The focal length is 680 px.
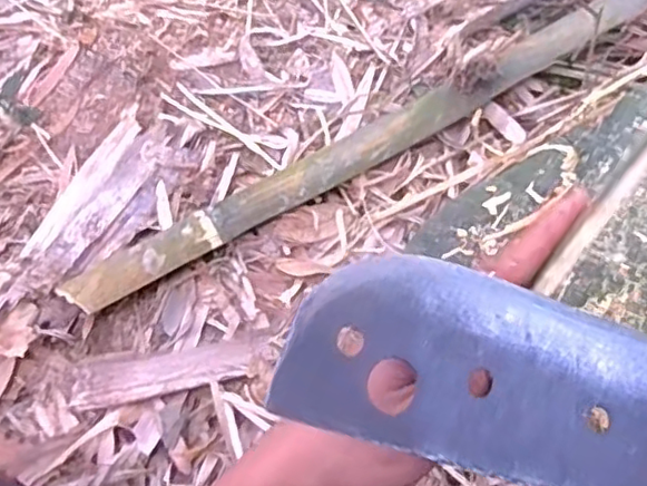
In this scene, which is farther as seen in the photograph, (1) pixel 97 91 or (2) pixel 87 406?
(1) pixel 97 91

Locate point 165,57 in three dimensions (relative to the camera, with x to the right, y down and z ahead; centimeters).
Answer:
(-29.3, -34.7, 125.0)

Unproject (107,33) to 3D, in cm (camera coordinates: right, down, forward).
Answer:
(-41.9, -40.9, 130.6)

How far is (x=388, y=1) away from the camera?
4.167 feet

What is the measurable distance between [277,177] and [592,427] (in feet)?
2.548

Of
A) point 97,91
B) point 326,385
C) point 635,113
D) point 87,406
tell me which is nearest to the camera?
point 326,385

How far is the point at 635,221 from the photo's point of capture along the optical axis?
0.588 meters

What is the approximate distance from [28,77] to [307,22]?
541 millimetres

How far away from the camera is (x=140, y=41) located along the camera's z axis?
4.200ft

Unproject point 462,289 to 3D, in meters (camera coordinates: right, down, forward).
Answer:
(0.052, 0.017, 0.253)

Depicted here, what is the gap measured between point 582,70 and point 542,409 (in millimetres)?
872

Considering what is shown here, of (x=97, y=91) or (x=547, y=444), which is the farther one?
(x=97, y=91)

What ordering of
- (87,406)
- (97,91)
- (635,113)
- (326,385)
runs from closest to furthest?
(326,385), (635,113), (87,406), (97,91)

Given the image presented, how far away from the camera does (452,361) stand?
248 mm

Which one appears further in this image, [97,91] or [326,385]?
[97,91]

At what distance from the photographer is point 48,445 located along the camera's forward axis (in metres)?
0.873

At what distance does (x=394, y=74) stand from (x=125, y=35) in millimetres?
547

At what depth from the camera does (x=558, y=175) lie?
2.162 ft

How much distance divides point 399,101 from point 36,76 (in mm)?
694

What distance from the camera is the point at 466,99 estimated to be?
102.8 cm

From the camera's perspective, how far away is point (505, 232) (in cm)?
65.5

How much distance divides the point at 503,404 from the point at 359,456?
0.211ft

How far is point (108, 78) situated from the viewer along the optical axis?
1248mm
